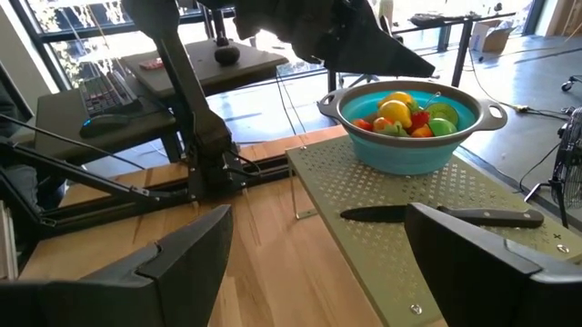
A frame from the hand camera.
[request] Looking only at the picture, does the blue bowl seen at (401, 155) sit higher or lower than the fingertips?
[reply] The blue bowl seen at (401, 155) is higher in the picture.
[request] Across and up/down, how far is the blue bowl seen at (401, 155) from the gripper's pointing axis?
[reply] It's 4.7 inches right and 2.6 inches down.
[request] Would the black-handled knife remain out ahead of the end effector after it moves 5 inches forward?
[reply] yes
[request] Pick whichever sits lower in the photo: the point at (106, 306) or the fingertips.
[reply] The point at (106, 306) is lower in the photo.
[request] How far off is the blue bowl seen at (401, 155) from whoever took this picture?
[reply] I'd say 14.5 inches.
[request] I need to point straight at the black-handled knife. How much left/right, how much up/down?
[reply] It needs 3.6 inches right and 4.9 inches down.
